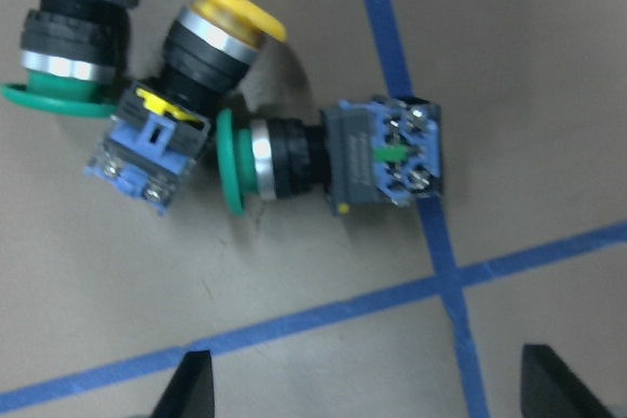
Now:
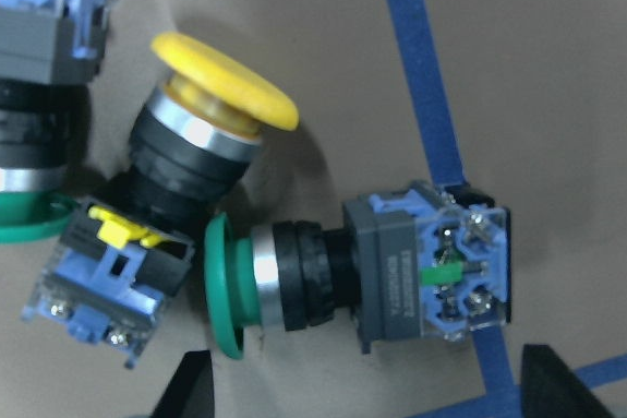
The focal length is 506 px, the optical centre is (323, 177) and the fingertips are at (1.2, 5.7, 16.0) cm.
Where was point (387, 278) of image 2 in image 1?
[350, 154]
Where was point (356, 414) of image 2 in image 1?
[331, 285]
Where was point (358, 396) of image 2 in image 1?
[333, 272]
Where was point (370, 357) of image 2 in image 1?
[342, 237]
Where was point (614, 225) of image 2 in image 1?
[530, 136]
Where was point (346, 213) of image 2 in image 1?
[321, 114]
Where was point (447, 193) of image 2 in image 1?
[397, 99]
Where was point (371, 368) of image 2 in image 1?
[343, 248]
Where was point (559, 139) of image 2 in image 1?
[485, 65]
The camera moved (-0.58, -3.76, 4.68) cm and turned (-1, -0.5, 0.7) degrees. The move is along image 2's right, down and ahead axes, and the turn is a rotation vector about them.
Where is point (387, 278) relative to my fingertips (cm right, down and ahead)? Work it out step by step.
Same point in image 1: (350, 154)
Lens distortion: small
Corrected for the turn = (350, 154) rotated by (1, 0.5, -0.7) degrees = (354, 145)
Disparity in y = 145 - 278 = -133 px
Pixels from centre = 145 - 177 = -32 px
Depth = (focal length * move down - pixels from centre * move ahead) / disparity = (506 * (-3.76) - (-32) * 4.68) / (-133) = (-1902.56 - (-149.76)) / (-133) = -1752.8 / (-133) = 13.2 cm
Right of the camera = (x - centre x) * depth / focal length = (387 - 323) * 13.2 / 506 = 1.7 cm
Down from the camera = (y - centre y) * depth / focal length = (278 - 177) * 13.2 / 506 = 2.6 cm
From the fingertips = (right, down, depth) - fingertips = (1.7, 2.6, 13.2) - (1.2, 5.7, 16.0) = (0.5, -3.1, -2.8) cm
Would closing now pinch that exact spot? no
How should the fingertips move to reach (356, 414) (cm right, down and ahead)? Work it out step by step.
Same point in image 1: (331, 285)
Lens distortion: small
Corrected for the turn = (331, 285) rotated by (1, 0.5, -0.7) degrees = (337, 276)
Disparity in y = 276 - 414 = -138 px
Pixels from centre = 276 - 177 = 99 px
Depth = (focal length * move down - pixels from centre * move ahead) / disparity = (506 * (-3.76) - 99 * 4.68) / (-138) = (-1902.56 - 463.32) / (-138) = -2365.88 / (-138) = 17.1 cm
Right of the camera = (x - centre x) * depth / focal length = (356 - 323) * 17.1 / 506 = 1.1 cm
Down from the camera = (y - centre y) * depth / focal length = (414 - 177) * 17.1 / 506 = 8.0 cm
From the fingertips = (right, down, depth) - fingertips = (1.1, 8.0, 17.1) - (1.2, 5.7, 16.0) = (-0.1, 2.3, 1.1) cm
Would closing now pinch that exact spot? no
